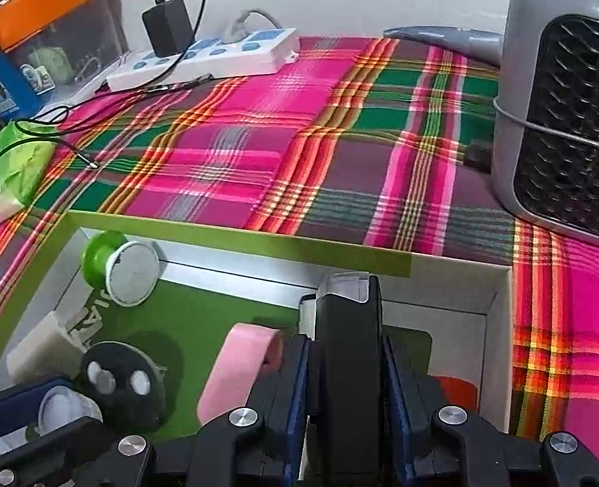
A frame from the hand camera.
In the actual world, point column 113, row 201 is how far from point column 272, row 250 in cm? Tell me briefly.
Answer:
My estimate is 16.1 cm.
Point column 113, row 201 is less than 40 cm from camera, true?
Answer:
Yep.
How far does the camera sit from point column 203, row 87 in cm? Tell me briefly.
Answer:
I'd say 34.4 cm.
